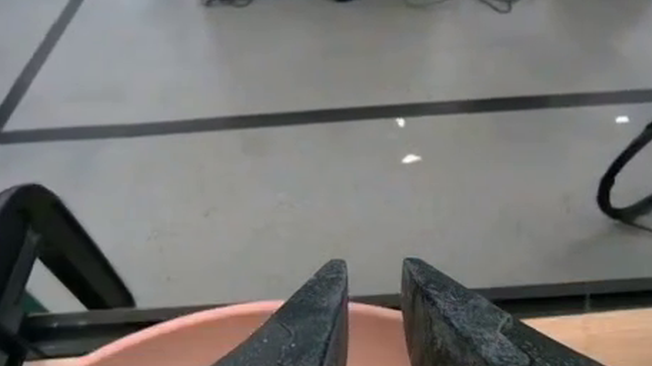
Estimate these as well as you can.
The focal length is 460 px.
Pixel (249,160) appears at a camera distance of 146.5cm.
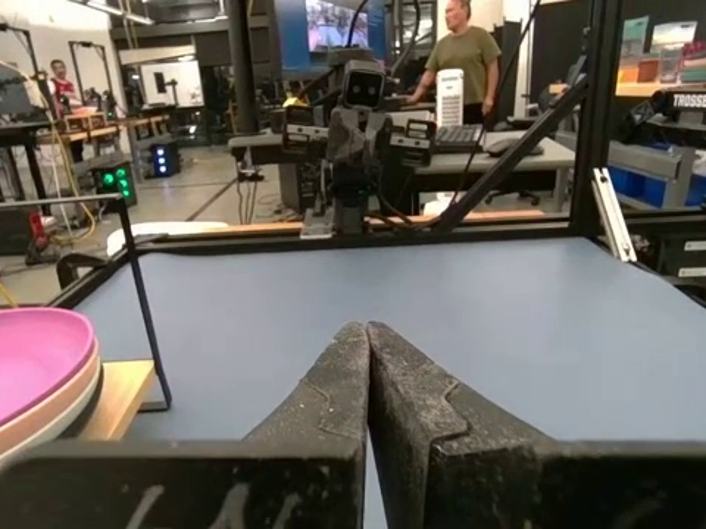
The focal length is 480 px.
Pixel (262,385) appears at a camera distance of 40.6cm.
